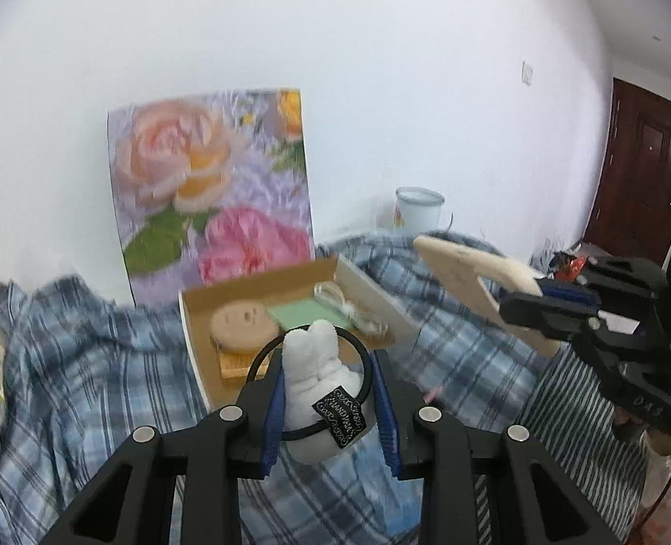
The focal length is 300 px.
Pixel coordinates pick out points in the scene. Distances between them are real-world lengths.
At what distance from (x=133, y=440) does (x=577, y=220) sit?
3048 millimetres

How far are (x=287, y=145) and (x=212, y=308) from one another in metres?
0.267

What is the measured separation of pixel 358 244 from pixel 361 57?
1.263 ft

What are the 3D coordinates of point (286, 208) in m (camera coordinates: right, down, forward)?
(-0.075, -0.100, 0.451)

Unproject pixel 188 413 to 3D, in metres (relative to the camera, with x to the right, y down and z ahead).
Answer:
(-0.149, 0.143, 0.252)

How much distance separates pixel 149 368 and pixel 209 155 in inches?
11.62

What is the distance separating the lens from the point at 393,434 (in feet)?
0.244

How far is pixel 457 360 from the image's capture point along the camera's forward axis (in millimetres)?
336

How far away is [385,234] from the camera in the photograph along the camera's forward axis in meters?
0.548

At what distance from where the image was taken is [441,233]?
0.583 meters

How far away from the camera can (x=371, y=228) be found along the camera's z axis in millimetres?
706

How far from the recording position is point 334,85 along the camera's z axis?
489 mm

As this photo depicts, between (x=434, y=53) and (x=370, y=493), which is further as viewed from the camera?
(x=434, y=53)

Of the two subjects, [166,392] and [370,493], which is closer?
[370,493]

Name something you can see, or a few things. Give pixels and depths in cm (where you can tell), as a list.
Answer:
- cream phone case [470, 268]
- blue plaid cloth [88, 364]: 25.9 cm
- open cardboard box [291, 321]
- round tan puff [242, 322]: 31.9 cm
- rose painting [213, 185]: 38.9 cm
- white enamel mug [417, 210]: 57.5 cm

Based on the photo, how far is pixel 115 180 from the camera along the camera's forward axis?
0.315 m

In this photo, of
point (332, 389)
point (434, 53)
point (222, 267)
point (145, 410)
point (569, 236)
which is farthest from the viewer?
point (569, 236)

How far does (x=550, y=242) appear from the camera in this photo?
5.428ft
